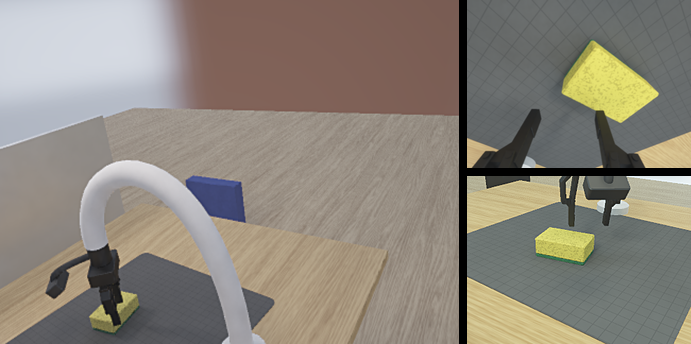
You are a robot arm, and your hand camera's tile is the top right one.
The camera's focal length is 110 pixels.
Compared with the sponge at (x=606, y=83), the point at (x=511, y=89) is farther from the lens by 4.7 centimetres.
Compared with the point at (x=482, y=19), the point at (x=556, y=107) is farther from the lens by 7.0 centimetres.
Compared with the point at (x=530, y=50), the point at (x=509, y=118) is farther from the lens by 6.5 centimetres.
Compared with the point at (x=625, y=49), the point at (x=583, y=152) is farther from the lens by 13.4 centimetres.
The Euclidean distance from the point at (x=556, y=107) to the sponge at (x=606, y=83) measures 10.3 centimetres.
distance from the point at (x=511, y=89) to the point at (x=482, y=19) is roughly 8.8 centimetres
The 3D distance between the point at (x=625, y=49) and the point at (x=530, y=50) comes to 11.3 centimetres.
